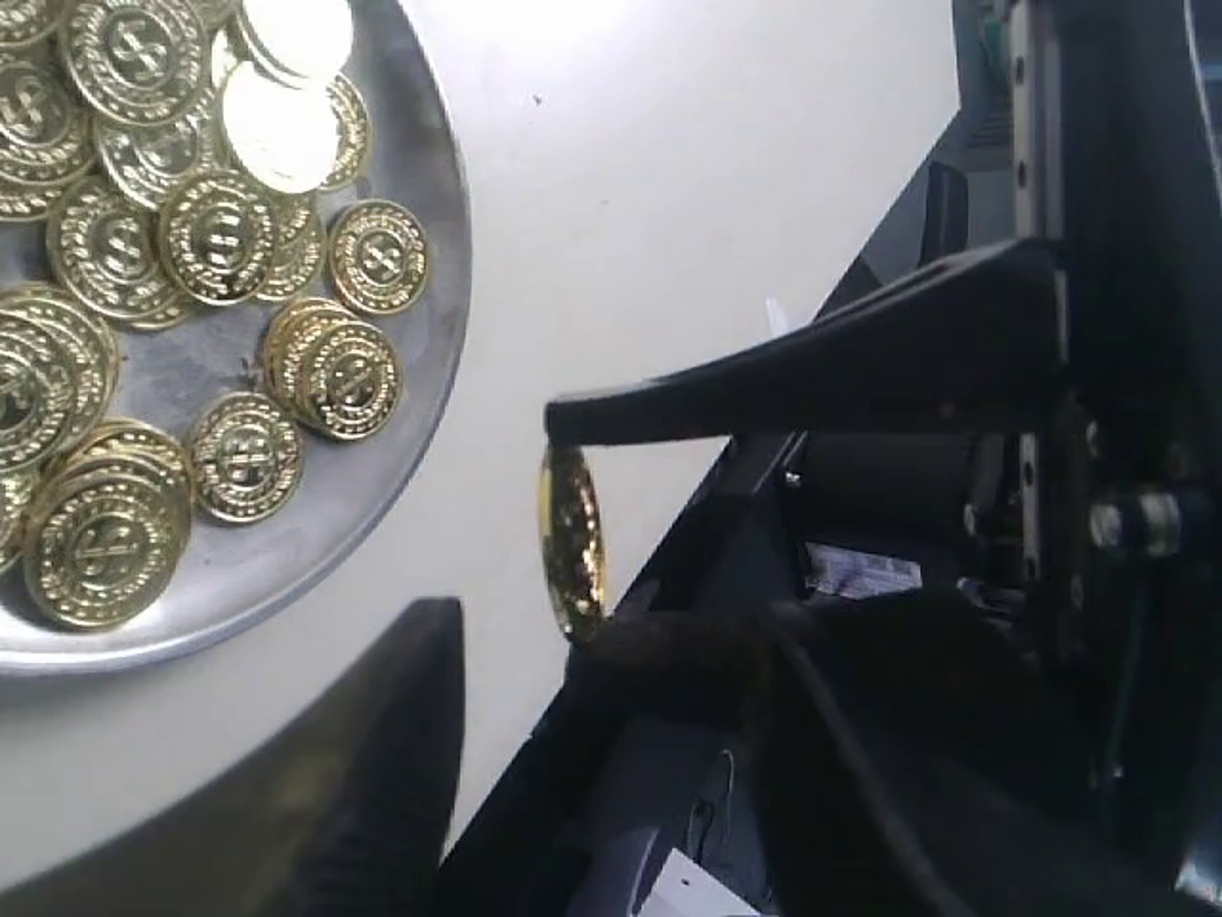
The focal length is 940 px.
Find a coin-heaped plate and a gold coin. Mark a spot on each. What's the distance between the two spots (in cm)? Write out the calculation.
Coin-heaped plate: pixel (180, 367), depth ≈ 23.9 cm
Gold coin: pixel (379, 253), depth ≈ 28.3 cm
Difference in the image plane ≈ 5.4 cm
Depth difference = 28.3 - 23.9 = 4.4 cm
Distance = sqrt(difference in the image plane^2 + depth difference^2) = sqrt(5.4^2 + 4.4^2) = 7.0 cm
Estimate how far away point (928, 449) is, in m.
0.444
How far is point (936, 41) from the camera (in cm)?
72.1
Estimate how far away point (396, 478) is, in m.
0.284
